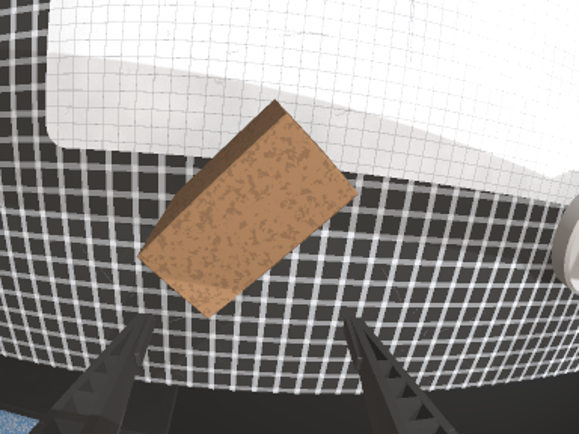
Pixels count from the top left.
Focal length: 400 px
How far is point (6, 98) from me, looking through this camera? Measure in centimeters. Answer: That's 19.7 centimeters.
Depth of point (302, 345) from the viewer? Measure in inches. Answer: Around 10.8 inches.
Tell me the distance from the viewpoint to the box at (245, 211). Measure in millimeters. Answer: About 146 millimeters.
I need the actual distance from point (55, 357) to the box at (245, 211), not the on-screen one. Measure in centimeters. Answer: Somewhere around 23.9 centimeters.
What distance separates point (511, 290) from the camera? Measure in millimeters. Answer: It's 276 millimeters away.
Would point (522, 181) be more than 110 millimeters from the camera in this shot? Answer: yes
